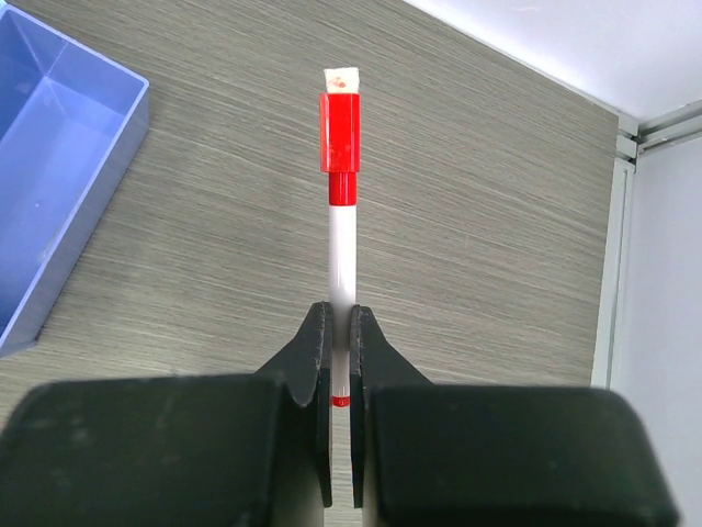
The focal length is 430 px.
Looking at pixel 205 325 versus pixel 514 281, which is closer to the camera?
pixel 205 325

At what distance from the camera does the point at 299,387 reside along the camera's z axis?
3.06 inches

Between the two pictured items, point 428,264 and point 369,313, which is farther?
point 428,264

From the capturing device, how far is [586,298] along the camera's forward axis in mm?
445

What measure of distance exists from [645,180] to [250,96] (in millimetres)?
490

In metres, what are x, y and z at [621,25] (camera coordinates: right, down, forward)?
(0.247, -0.218, 0.391)

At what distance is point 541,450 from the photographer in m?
0.03

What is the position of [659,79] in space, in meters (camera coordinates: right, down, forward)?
(0.327, -0.195, 0.452)

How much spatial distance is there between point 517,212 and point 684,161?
24.8 cm

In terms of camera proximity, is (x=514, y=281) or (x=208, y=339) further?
(x=514, y=281)

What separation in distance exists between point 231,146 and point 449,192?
0.20 m

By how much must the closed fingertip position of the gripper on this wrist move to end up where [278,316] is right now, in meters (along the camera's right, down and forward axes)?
(-0.054, 0.023, 0.178)

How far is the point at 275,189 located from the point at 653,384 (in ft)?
1.51

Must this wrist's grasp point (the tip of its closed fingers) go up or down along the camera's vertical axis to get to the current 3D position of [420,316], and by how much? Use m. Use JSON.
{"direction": "down", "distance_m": 0.028}

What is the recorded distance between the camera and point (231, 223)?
1.057ft

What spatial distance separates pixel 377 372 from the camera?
0.281 ft

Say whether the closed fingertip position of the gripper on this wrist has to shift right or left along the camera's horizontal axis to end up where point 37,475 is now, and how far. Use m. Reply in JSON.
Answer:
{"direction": "left", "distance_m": 0.019}

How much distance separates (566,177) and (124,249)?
0.42 metres

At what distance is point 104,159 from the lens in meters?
0.23

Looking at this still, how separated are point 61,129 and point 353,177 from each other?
0.26 metres

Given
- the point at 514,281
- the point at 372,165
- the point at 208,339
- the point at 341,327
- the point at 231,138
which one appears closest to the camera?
the point at 341,327

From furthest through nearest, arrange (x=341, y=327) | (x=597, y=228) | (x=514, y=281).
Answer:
1. (x=597, y=228)
2. (x=514, y=281)
3. (x=341, y=327)

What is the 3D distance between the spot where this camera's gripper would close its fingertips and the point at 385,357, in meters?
0.06

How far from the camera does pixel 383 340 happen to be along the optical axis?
0.11 meters

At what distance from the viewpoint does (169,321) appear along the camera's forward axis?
300 mm

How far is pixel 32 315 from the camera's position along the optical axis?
240 millimetres

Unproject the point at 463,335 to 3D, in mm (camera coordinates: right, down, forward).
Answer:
(100, 65, 386)
